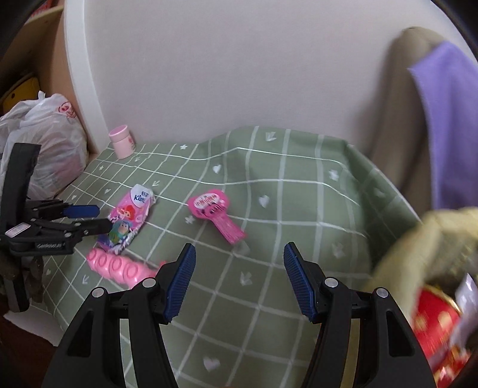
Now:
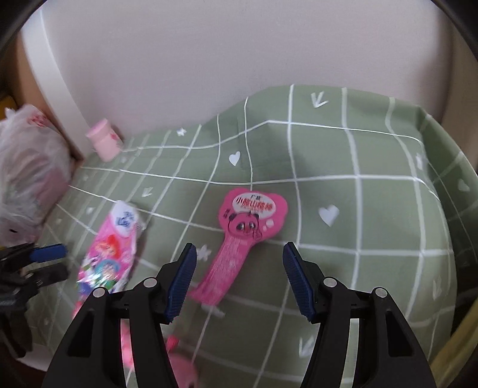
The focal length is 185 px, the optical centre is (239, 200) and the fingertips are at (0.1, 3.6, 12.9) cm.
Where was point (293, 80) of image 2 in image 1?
[260, 121]
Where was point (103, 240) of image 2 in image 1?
[122, 207]
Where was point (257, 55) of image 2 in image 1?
[239, 104]
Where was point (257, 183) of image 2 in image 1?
[228, 184]
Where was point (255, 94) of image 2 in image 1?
[235, 130]
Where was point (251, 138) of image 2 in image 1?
[228, 157]
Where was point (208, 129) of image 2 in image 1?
[202, 148]
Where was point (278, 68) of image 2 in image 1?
[251, 114]
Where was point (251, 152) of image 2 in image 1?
[227, 165]
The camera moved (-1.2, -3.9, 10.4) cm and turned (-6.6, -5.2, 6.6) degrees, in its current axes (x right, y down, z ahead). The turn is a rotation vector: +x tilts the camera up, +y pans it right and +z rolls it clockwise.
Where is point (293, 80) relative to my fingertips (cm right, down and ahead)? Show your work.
In image 1: (260, 121)
Lens distortion: too large to triangulate
Estimated depth ~ 14.7 cm
Right of the camera ~ 5.3 cm
Down from the camera ~ -11.8 cm
Offset = (right, down, depth) - fingertips = (5.3, -11.8, 14.7) - (0.1, 3.6, 12.9) = (5.2, -15.4, 1.8) cm
Would closing now pinch that exact spot? no
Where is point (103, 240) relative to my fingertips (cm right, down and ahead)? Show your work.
In image 1: (122, 207)
Lens distortion: too large to triangulate
Estimated depth ~ 15.3 cm
Right of the camera ~ -14.4 cm
Down from the camera ~ 4.2 cm
Offset = (right, down, depth) - fingertips = (-14.4, 4.2, 15.3) - (0.1, 3.6, 12.9) = (-14.5, 0.6, 2.4) cm
Would closing now pinch that exact spot? no
